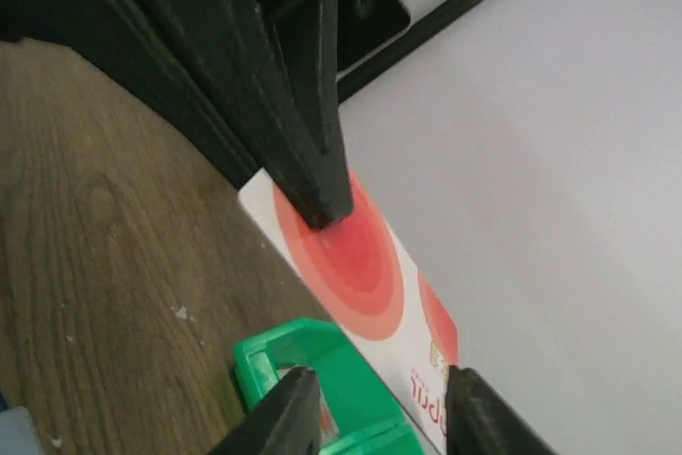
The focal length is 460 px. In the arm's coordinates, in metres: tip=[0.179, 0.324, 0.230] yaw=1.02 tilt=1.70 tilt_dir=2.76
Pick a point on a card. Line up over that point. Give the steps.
Card: at (355, 264)
Where the gripper would land: (382, 395)
Gap right in the picture ≈ -0.021 m
Gap up in the picture ≈ 0.021 m
Picture right, in the arm's axes = (cos(yaw), sin(yaw)) = (cos(1.02), sin(1.02)) = (0.523, 0.852)
Picture up, in the arm's axes = (-sin(yaw), cos(yaw)) = (-0.852, 0.523)
Move = gap right × picture right + gap up × picture up = -0.021 × (0.523, 0.852) + 0.021 × (-0.852, 0.523) = (-0.029, -0.007) m
Goal = tip + move = (0.179, 0.324) + (-0.029, -0.007) = (0.150, 0.317) m
Length of the move = √((-0.029)² + (-0.007)²) = 0.030 m
Already lined up (within 0.02 m)? 0.030 ≥ 0.02, so no
